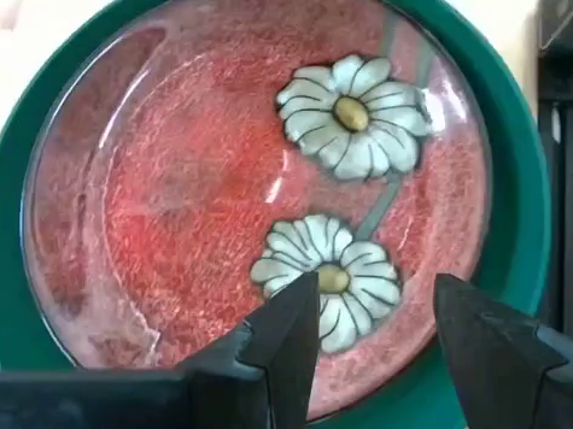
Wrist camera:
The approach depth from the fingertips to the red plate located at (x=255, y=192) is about 9.5 centimeters.
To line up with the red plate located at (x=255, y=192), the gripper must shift left.
